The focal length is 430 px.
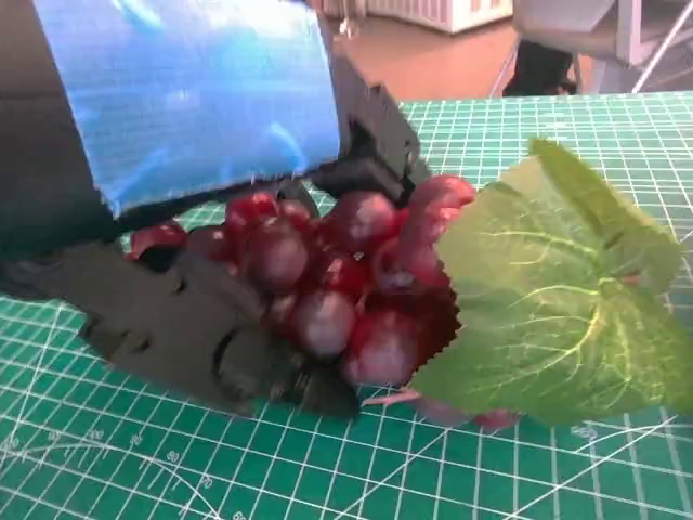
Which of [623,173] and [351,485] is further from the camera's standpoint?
[623,173]

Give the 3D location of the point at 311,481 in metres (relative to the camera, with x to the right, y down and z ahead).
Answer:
(-0.009, 0.062, 0.119)

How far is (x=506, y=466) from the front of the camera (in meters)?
0.114

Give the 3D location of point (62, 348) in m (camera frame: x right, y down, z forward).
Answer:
(-0.117, 0.035, 0.174)

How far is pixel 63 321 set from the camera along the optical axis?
0.609ft

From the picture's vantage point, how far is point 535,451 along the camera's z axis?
0.116m

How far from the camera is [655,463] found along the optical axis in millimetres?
109

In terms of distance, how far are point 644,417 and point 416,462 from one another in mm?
65

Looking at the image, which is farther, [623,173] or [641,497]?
[623,173]

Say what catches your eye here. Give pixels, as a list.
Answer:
- red grapes [347, 286]

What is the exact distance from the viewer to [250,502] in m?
0.117

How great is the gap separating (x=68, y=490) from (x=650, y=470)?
0.164 meters

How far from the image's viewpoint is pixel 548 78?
5.555 feet

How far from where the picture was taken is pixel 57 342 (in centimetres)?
17.7

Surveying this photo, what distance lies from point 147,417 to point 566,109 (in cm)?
28.1

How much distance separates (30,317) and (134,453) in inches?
3.98

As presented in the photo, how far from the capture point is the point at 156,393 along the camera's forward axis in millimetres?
150

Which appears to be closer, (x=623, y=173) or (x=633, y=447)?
(x=633, y=447)
